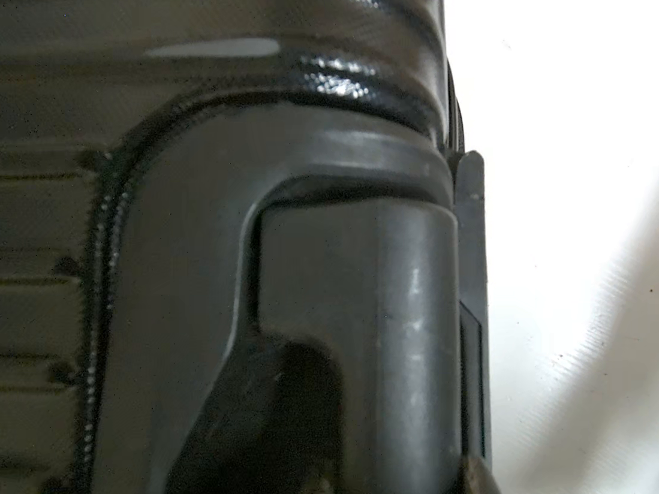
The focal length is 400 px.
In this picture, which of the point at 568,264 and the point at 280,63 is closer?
the point at 280,63

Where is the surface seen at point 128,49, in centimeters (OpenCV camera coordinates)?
(-3.3, -3.2, 7.6)

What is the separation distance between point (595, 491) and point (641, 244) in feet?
0.562

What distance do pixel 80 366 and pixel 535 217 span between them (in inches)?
11.45

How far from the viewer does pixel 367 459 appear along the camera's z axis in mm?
61

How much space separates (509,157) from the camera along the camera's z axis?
0.968 feet

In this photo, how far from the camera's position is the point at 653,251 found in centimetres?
26.5

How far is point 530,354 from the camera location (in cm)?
27.4

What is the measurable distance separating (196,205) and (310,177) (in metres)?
0.019

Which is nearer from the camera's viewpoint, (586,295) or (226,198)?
(226,198)

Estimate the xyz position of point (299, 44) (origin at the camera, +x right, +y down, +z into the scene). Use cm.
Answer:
(-0.4, -3.1, 6.7)

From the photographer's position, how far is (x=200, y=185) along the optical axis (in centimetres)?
7.0

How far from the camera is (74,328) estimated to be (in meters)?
0.078

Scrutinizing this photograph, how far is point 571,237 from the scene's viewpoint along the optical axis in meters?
0.278

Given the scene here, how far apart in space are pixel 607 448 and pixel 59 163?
0.335 m

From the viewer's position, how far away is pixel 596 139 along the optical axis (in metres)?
0.284

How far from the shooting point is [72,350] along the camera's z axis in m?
0.078

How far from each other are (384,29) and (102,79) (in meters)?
0.049

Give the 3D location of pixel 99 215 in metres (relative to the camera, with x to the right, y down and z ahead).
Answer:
(-0.038, -0.005, 0.076)

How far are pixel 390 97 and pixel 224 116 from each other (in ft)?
0.089

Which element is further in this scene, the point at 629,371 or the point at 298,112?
the point at 629,371
